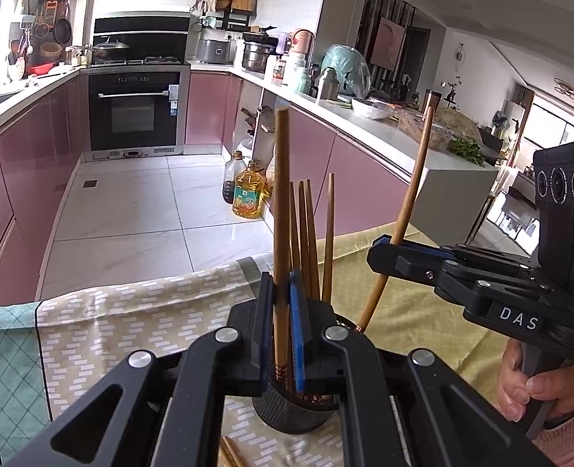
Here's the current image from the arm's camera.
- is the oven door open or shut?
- Shut.
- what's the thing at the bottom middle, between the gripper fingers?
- It's a dark round holder with wooden sticks standing in it.
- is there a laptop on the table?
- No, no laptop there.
- In this picture, how far from the camera is the spot at pixel (482, 299)?
- 0.10 metres
